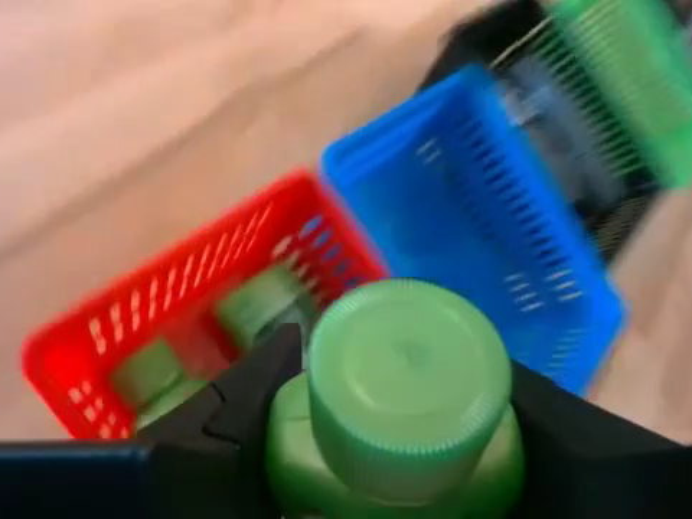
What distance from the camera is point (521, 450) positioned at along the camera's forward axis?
0.07 meters

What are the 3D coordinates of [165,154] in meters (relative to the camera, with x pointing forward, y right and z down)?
(0.206, -0.081, -0.047)

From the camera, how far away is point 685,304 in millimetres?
390

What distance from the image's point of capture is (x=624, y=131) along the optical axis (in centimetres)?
30.7

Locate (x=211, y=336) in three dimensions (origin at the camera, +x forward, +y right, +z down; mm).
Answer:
(190, -56, 32)

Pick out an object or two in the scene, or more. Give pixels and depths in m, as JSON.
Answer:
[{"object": "green bottle", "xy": [401, 389], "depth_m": 0.059}, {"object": "red basket", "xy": [92, 353], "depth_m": 0.151}]

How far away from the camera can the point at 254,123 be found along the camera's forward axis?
0.762 ft

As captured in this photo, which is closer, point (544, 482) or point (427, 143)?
point (544, 482)

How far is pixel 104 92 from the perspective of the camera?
7.84 inches

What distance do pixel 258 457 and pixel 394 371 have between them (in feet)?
0.08

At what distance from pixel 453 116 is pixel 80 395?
0.21 meters

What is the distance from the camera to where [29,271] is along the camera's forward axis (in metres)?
0.17

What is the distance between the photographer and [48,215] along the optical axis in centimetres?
17.7

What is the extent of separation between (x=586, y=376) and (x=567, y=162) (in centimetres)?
13.2

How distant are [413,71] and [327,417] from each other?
281mm

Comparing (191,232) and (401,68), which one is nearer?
(191,232)

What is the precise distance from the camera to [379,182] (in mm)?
256
